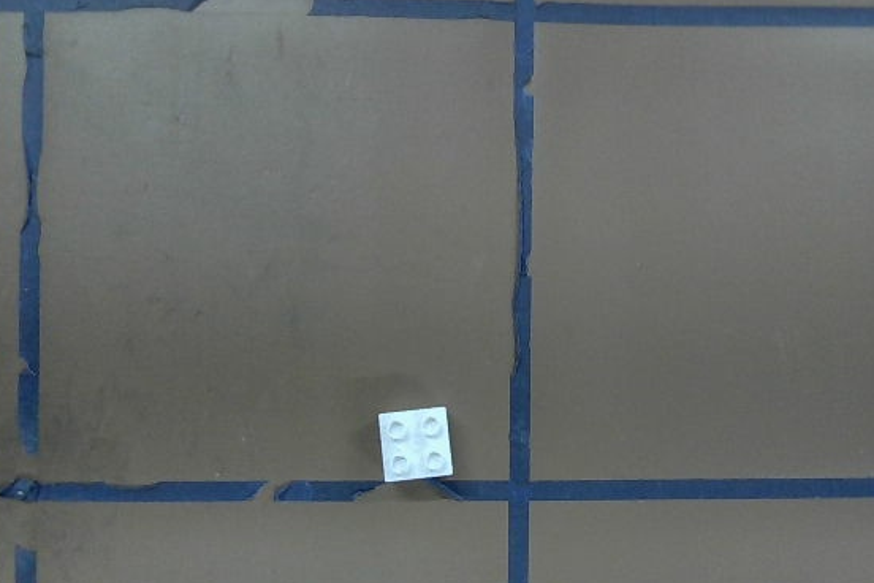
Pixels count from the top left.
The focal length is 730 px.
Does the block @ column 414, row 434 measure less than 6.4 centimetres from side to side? yes
